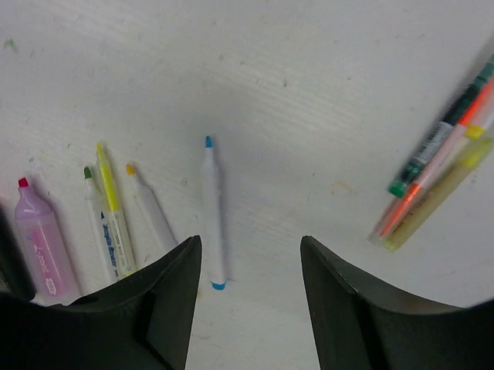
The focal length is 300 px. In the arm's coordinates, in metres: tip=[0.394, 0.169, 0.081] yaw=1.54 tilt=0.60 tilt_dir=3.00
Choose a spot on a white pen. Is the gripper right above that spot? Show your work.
White pen: pixel (210, 173)
Where the gripper would land: (244, 189)
Gap right in the image ≈ -0.022 m
Gap up in the image ≈ 0.012 m
Image right, in the arm's axes = (cos(yaw), sin(yaw)) = (cos(1.54), sin(1.54)) = (0.031, 1.000)
Image up, in the arm's axes = (-sin(yaw), cos(yaw)) = (-1.000, 0.031)
Move = gap right * image right + gap up * image up = -0.022 * (0.031, 1.000) + 0.012 * (-1.000, 0.031) = (-0.013, -0.022) m
Target = tip + move = (0.394, 0.169) + (-0.013, -0.022) = (0.381, 0.147) m
Length of the move = sqrt((-0.013)^2 + (-0.022)^2) = 0.026 m
Lined up (within 0.02 m)? 0.026 >= 0.02, so no
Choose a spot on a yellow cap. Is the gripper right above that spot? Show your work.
Yellow cap: pixel (481, 148)
Where the gripper would land: (244, 189)
Gap right in the image ≈ 0.167 m
Gap up in the image ≈ 0.028 m
Image right, in the arm's axes = (cos(yaw), sin(yaw)) = (cos(1.54), sin(1.54)) = (0.031, 1.000)
Image up, in the arm's axes = (-sin(yaw), cos(yaw)) = (-1.000, 0.031)
Move = gap right * image right + gap up * image up = 0.167 * (0.031, 1.000) + 0.028 * (-1.000, 0.031) = (-0.023, 0.168) m
Target = tip + move = (0.394, 0.169) + (-0.023, 0.168) = (0.371, 0.337) m
Length of the move = sqrt((-0.023)^2 + 0.168^2) = 0.170 m
Lined up (within 0.02 m)? 0.170 >= 0.02, so no
